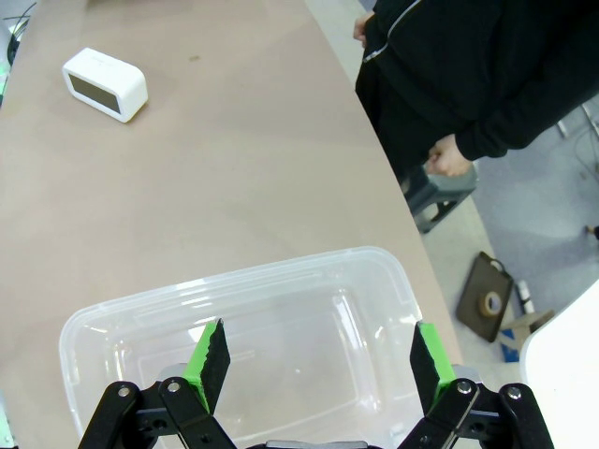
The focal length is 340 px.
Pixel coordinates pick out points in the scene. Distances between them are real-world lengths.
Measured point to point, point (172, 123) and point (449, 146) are 51 cm apart.
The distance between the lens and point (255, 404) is 34 cm.
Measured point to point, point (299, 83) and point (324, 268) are 33 cm apart.
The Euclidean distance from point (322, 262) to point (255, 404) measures 18 cm.
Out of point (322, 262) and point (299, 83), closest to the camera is point (322, 262).
